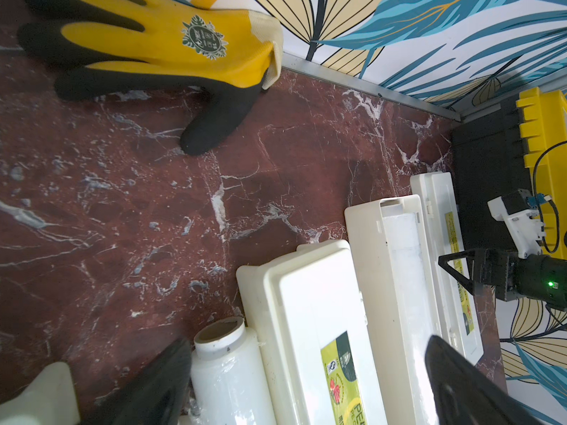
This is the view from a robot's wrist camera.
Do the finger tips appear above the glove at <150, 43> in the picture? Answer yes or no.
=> no
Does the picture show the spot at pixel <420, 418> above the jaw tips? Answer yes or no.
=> no
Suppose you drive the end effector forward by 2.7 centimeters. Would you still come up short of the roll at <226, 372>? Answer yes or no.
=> yes
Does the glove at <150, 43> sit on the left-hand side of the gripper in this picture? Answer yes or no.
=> yes
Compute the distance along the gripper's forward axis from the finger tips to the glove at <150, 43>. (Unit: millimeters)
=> 174
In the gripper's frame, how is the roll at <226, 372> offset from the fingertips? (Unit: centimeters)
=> 5.9 left; 9.0 down; 4.4 forward
